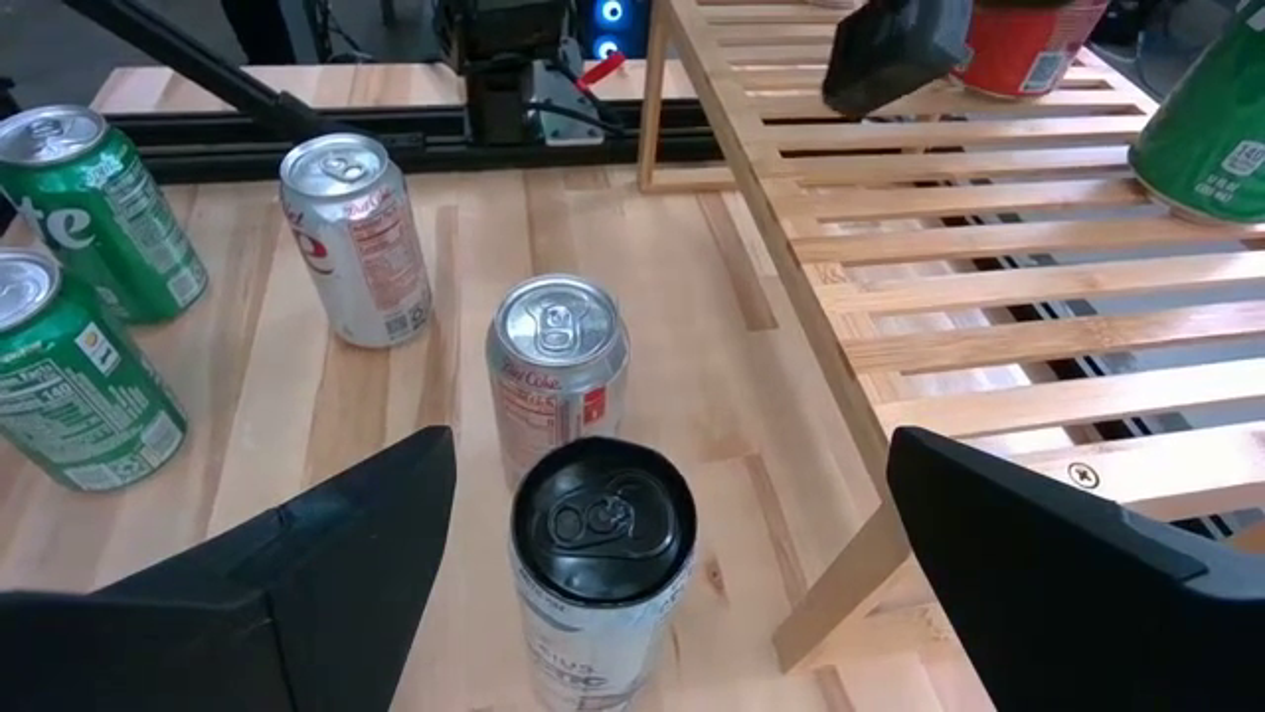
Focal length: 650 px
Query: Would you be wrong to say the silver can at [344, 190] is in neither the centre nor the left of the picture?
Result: yes
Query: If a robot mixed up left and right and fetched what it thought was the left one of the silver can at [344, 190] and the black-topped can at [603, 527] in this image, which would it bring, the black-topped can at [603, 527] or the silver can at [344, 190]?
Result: the black-topped can
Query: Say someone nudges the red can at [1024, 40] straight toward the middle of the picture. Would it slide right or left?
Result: left
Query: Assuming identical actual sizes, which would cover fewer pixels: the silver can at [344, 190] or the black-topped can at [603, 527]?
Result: the silver can
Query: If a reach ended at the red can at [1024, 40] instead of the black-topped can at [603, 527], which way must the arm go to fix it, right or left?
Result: left
